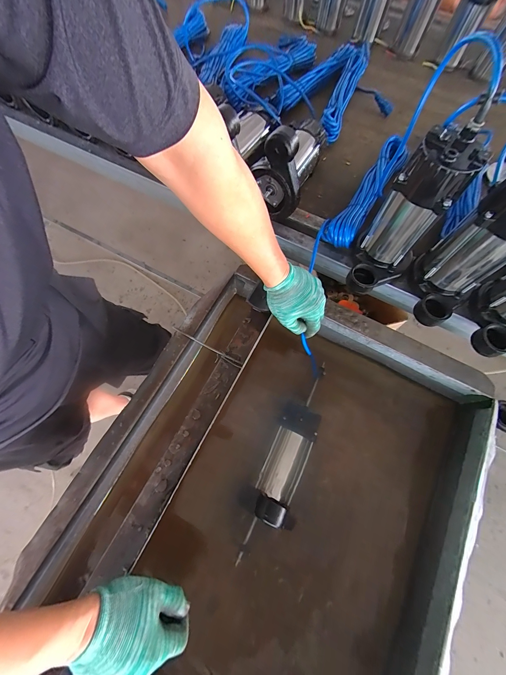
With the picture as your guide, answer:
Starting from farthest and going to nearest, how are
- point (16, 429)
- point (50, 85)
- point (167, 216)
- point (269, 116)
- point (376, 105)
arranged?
point (167, 216) > point (376, 105) > point (269, 116) > point (16, 429) > point (50, 85)

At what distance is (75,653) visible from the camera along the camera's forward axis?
0.906 ft

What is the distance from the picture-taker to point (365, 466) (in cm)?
56.9

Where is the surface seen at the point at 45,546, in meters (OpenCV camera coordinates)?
(-0.305, 0.308, 0.386)

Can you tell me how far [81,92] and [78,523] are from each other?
1.858 feet

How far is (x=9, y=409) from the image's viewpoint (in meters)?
0.37

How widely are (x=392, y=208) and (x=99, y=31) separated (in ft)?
1.46

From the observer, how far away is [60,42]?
158mm

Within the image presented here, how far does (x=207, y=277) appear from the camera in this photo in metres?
1.50

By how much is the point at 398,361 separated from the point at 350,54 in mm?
936

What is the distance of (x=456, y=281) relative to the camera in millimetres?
497

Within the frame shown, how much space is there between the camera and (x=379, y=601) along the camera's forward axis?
453 mm

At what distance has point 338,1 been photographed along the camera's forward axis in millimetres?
872

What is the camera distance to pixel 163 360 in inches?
19.37

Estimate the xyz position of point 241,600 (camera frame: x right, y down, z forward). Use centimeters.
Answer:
(-2.1, 48.5, 48.4)

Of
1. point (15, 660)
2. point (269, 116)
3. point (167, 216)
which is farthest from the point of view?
point (167, 216)

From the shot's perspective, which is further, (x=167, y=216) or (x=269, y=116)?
(x=167, y=216)

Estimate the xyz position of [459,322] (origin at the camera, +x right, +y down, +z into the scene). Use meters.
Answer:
(0.432, -0.030, 0.548)

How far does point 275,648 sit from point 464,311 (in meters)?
0.70

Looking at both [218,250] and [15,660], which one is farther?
[218,250]

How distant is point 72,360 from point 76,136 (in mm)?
632

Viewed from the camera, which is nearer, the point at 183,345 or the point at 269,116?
the point at 183,345

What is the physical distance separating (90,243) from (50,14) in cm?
156.0
